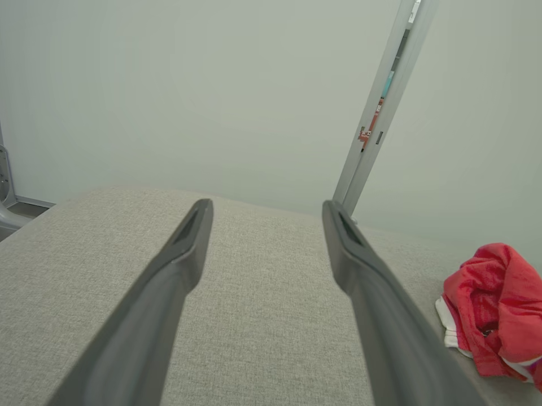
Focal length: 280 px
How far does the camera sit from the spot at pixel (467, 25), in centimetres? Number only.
61.3

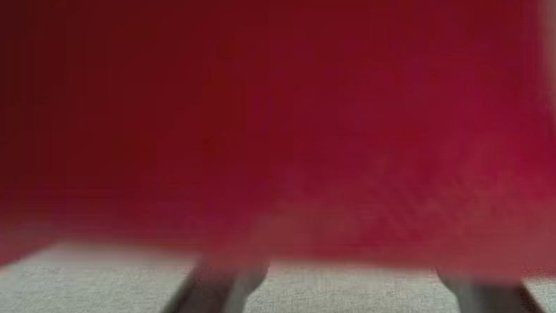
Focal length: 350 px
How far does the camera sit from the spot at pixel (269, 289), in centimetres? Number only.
24.5

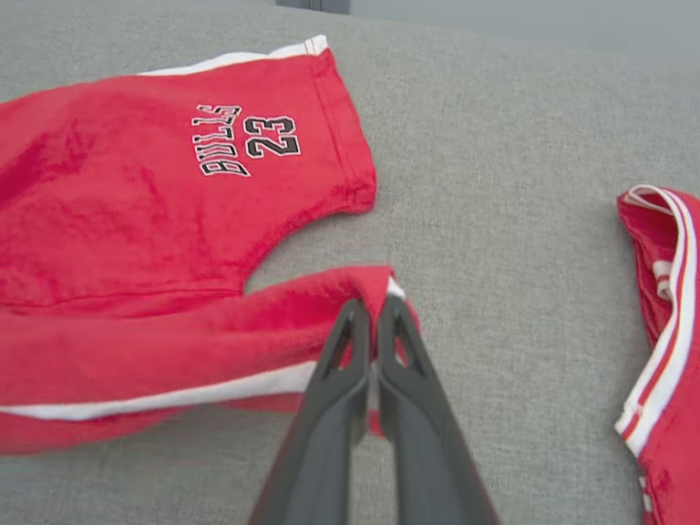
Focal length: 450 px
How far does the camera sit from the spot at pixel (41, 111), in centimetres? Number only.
27.0

